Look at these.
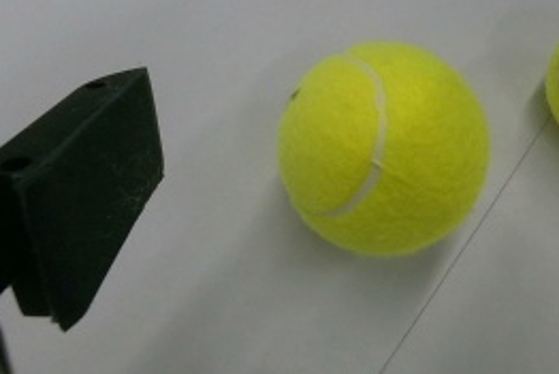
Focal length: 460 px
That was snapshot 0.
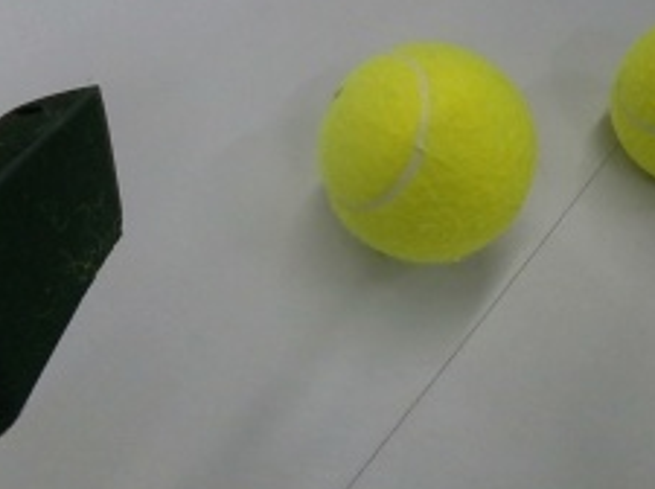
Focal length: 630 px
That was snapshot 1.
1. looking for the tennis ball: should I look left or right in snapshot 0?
Right
